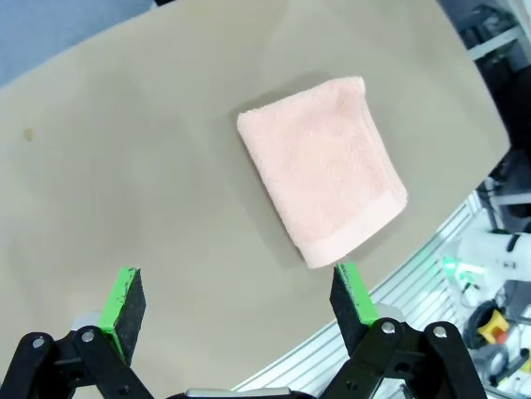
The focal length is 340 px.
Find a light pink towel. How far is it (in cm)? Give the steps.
Position in the image: (313, 142)
Endpoints: (296, 94), (356, 246)
Apparent span = √((356 − 296)² + (246 − 94)²) = 163 px
Physical span ≈ 23.9 cm
Depth = focal length × physical span ÷ apparent span = 340 × 23.9 ÷ 163 = 49.9 cm
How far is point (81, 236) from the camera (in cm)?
44.8
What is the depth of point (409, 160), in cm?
59.3
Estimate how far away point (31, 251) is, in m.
0.426
